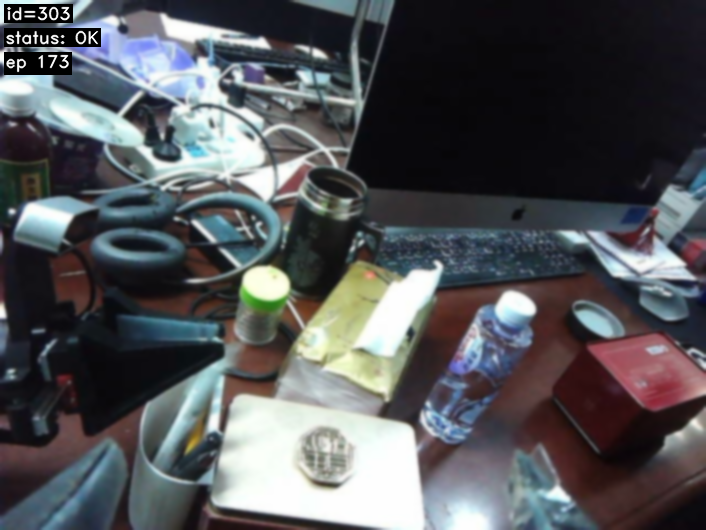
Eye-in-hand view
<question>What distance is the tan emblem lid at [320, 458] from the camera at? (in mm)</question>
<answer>Approximately 372 mm.</answer>
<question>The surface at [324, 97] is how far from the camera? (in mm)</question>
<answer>1106 mm, roughly.</answer>
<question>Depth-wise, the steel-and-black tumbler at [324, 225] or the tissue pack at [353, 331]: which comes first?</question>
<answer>The tissue pack is nearer the lens.</answer>
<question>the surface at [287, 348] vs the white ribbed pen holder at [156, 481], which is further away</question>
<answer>The surface at [287, 348] is the farther one.</answer>
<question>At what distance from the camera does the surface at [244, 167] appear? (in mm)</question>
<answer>The surface at [244, 167] sits about 847 mm away.</answer>
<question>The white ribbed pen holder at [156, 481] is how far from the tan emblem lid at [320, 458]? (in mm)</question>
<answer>About 112 mm, straight-line.</answer>
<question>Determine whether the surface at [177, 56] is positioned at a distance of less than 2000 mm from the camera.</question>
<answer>Yep.</answer>
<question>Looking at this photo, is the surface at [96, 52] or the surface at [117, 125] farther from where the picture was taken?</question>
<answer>the surface at [96, 52]</answer>
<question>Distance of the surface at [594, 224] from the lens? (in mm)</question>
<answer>Estimated at 903 mm.</answer>
